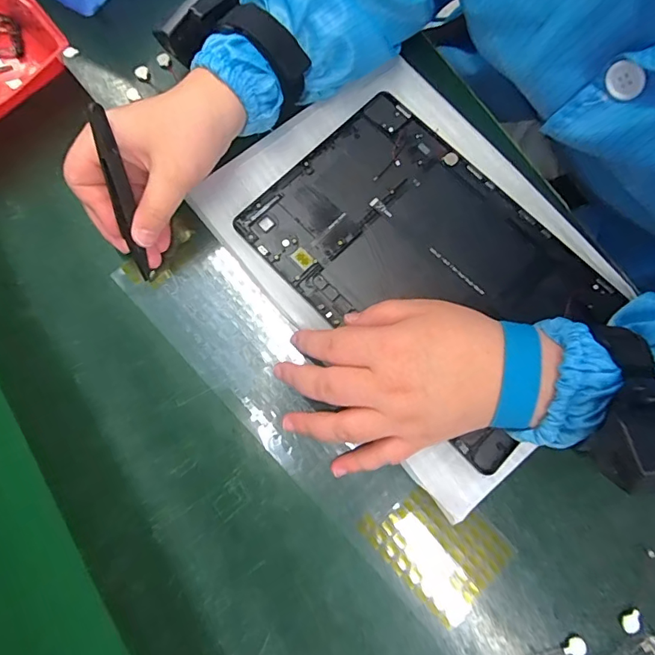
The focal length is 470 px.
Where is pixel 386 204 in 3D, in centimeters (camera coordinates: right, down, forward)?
(4.3, -8.9, 33.0)

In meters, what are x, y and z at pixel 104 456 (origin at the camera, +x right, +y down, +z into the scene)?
(-0.139, 0.080, 0.303)

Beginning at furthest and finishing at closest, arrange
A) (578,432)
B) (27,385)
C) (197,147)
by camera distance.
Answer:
(27,385) → (197,147) → (578,432)

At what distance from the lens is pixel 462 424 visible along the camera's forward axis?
27.0cm

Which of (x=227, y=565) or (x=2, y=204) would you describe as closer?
(x=227, y=565)

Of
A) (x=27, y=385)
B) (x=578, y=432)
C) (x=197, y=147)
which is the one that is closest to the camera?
(x=578, y=432)

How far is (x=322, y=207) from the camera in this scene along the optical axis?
1.086ft

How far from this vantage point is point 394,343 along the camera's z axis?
0.264 metres

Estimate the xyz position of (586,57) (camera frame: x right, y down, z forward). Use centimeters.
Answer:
(13.8, -14.4, 23.6)

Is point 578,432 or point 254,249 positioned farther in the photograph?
point 254,249

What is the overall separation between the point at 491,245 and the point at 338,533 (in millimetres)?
218

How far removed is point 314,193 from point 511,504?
0.244 metres

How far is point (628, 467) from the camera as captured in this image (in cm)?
21.1

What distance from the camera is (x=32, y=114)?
34.8 centimetres

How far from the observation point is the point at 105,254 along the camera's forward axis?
327 mm

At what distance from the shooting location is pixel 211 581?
0.963 feet

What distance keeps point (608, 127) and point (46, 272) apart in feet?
1.188

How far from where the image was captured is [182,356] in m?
0.316

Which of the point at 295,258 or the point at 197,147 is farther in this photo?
the point at 295,258

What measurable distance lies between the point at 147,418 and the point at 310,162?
0.685ft

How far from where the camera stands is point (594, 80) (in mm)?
244

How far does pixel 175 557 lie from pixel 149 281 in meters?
0.175

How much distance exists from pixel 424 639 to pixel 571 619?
0.293 ft
